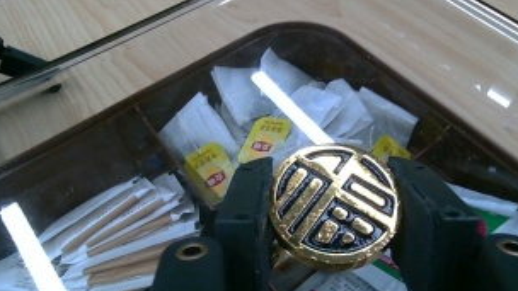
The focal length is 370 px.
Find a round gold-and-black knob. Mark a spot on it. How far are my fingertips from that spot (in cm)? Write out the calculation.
Where the fingertips would meet: at (326, 181), depth ≈ 11.2 cm
Round gold-and-black knob: at (333, 196), depth ≈ 8.7 cm
Forward = object depth - fingertip depth = 8.7 - 11.2 = -2.5 cm
Right of the fingertips ≈ 0.0 cm
Down from the fingertips ≈ 0.2 cm
Distance = √(forward² + right² + down²) = √((-2.5)² + 0.0² + 0.2²) = 2.5 cm
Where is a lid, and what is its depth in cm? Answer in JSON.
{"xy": [466, 67], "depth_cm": 30.1}
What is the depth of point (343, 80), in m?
0.228
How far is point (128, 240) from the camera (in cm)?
18.3
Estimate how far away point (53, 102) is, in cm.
29.0
